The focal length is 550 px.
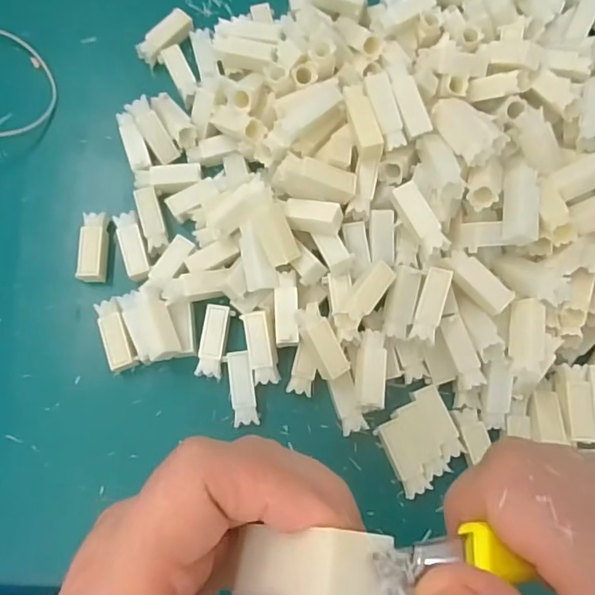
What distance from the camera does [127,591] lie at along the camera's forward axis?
4.87 inches

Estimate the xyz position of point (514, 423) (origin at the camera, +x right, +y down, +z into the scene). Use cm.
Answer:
(17.8, 10.3, 45.1)

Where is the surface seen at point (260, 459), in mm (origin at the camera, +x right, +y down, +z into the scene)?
(-9, 40, 137)

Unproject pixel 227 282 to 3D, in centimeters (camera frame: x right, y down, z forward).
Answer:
(-5.9, -1.3, 46.4)

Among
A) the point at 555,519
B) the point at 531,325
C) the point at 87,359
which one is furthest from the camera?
the point at 87,359

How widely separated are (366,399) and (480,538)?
11.21 inches

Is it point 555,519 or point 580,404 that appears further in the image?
point 580,404

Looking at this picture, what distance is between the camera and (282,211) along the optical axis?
0.458 m

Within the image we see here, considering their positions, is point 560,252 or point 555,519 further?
point 560,252

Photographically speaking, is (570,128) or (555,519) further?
(570,128)

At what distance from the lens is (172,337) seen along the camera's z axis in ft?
1.483

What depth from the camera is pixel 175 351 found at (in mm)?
452

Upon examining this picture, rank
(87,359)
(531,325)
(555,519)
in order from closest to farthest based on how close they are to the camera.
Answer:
(555,519)
(531,325)
(87,359)

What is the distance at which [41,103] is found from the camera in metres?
0.548

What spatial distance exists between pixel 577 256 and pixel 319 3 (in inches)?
13.66

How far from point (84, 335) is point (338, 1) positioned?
0.402 meters

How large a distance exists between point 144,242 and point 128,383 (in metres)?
0.125

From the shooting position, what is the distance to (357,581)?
12.5cm

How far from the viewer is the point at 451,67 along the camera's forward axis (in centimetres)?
47.6

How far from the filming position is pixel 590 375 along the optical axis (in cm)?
44.1

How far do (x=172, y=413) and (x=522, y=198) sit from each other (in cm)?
33.7

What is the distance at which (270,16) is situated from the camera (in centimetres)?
55.1

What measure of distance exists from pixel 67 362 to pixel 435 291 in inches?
12.56
